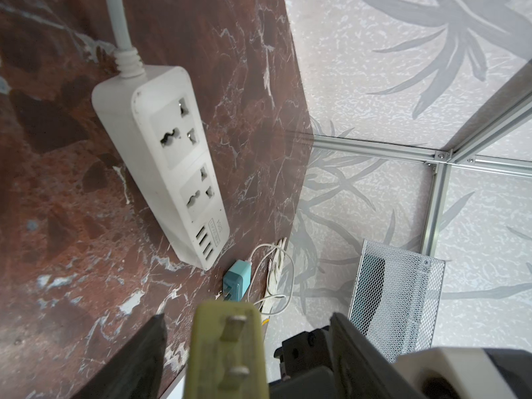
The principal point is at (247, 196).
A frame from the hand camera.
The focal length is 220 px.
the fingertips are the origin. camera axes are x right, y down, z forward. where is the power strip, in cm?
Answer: (-5.4, -9.5, 2.2)
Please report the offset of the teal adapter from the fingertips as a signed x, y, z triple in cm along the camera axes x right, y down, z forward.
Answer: (-1.5, 5.5, 21.8)
